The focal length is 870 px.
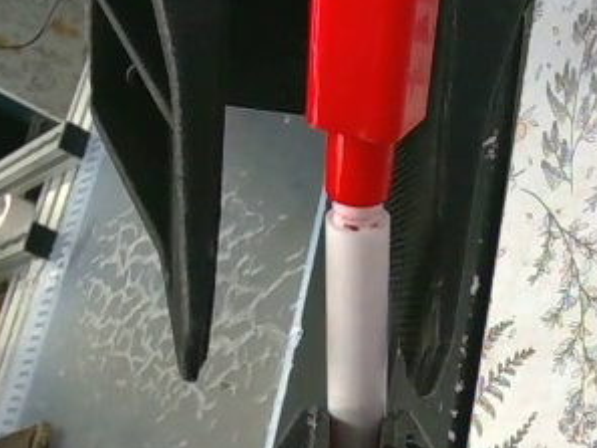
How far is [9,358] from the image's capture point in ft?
2.58

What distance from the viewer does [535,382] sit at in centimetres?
35.4

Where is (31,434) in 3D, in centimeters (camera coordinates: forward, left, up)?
(65.9, 20.1, -16.0)

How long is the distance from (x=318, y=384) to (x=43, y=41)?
2070 millimetres

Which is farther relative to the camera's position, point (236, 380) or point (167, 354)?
point (167, 354)

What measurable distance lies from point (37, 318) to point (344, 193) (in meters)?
0.70

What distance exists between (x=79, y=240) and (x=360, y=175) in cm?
68.9

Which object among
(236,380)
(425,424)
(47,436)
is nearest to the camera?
(425,424)

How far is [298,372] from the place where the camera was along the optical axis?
0.47 meters

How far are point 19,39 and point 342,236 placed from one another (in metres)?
2.34

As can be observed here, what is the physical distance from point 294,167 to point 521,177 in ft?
0.61

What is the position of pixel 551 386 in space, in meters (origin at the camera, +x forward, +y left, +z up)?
(0.348, -0.105, -0.067)

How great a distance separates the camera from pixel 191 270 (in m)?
0.12

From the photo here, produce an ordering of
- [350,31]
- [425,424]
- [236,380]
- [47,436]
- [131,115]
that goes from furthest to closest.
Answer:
1. [47,436]
2. [236,380]
3. [425,424]
4. [131,115]
5. [350,31]

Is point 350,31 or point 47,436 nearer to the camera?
point 350,31

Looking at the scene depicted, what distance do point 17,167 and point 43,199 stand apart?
0.157 feet

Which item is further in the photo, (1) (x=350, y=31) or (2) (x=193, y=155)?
(2) (x=193, y=155)

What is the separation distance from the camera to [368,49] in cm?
10.6

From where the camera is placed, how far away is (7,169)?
933 mm

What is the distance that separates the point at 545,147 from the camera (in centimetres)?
41.0

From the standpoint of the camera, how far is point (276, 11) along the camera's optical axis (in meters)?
0.18

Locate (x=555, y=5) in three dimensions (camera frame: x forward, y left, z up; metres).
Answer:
(0.449, -0.132, 0.111)

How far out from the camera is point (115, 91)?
0.18 m
